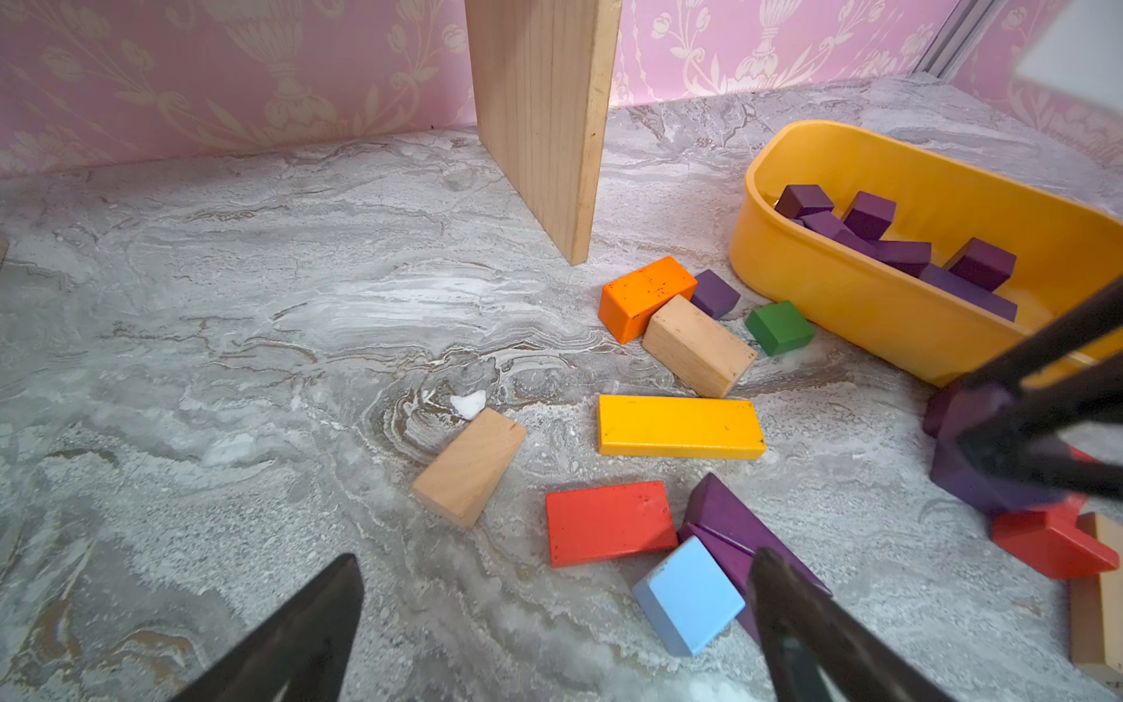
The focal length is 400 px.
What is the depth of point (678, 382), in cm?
25.3
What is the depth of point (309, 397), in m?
0.235
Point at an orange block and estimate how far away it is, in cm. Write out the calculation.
Position in the image: (645, 288)
Edge pixels: (604, 324), (682, 266)
Size in the image = sqrt((682 - 604)^2 + (324 - 266)^2) = 97 px
Actual size: about 6.5 cm
Distance = focal length * actual size / size in the image = 400 * 6.5 / 97 = 26.8 cm
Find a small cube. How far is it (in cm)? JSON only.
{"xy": [778, 325], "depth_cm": 26.5}
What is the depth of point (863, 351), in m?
0.275
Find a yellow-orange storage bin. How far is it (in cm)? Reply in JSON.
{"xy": [930, 332], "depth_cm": 23.1}
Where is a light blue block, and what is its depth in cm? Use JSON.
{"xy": [688, 595], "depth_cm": 16.0}
